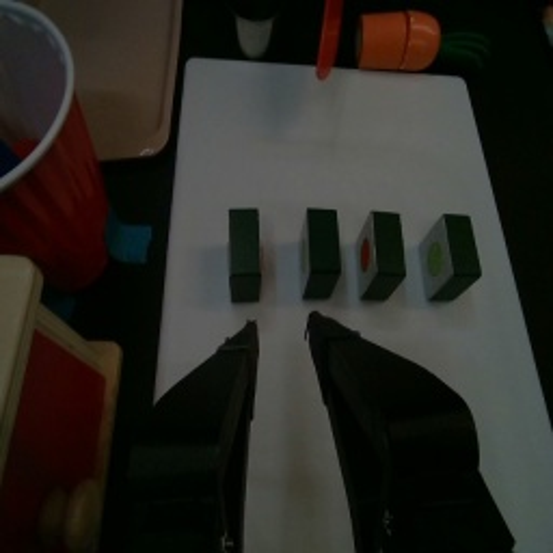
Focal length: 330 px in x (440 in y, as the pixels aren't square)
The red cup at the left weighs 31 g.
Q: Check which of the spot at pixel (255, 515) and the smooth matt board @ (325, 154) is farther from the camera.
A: The smooth matt board @ (325, 154)
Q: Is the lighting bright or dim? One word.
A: Dim
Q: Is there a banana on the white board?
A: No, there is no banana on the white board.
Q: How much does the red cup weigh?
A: 31 g
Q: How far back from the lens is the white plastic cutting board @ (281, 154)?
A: 10.8 inches
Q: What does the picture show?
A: A black two-fingered gripper reaches over a white board with four dark green blocks standing in a row, with a red cup, a tray and other items around it.
